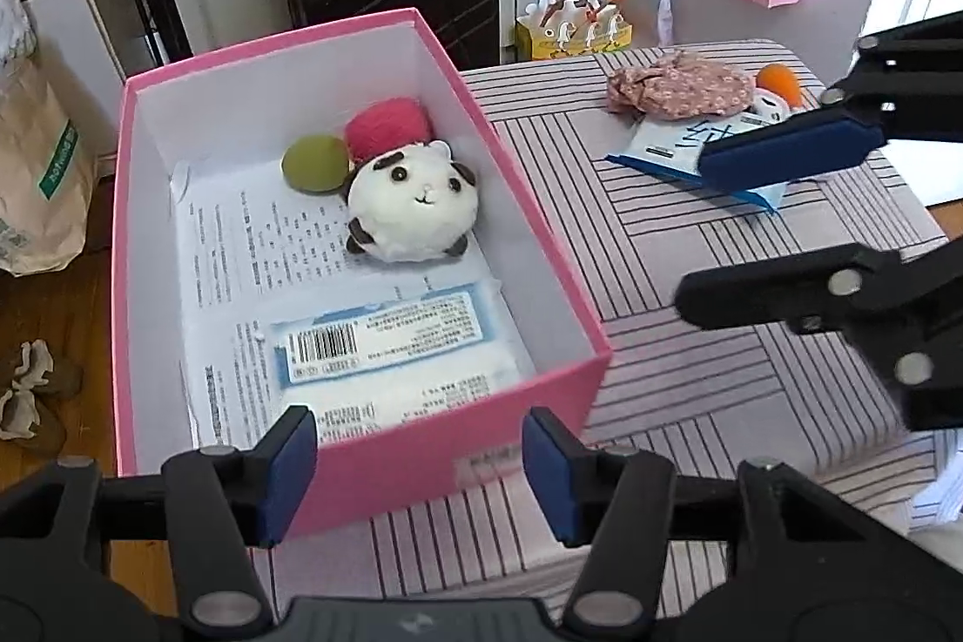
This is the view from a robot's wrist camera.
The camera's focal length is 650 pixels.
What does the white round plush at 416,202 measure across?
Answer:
72 mm
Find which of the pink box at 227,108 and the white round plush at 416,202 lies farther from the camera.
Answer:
The pink box
